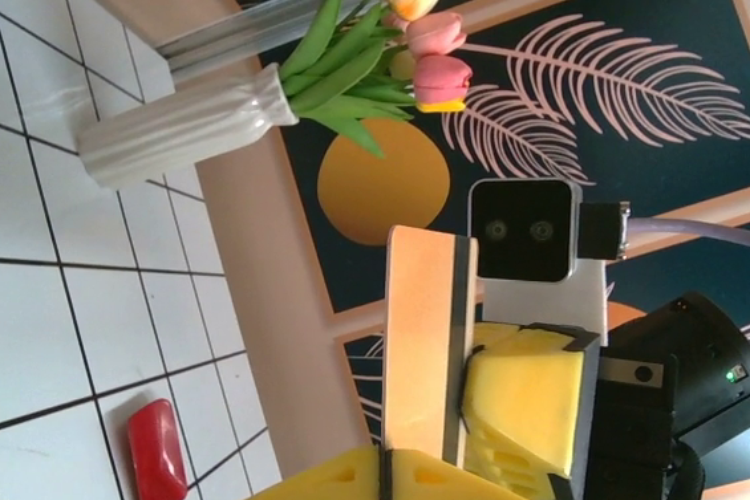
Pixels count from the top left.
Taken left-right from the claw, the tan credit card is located 9 mm right.
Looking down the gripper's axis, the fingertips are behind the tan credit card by 30 mm.
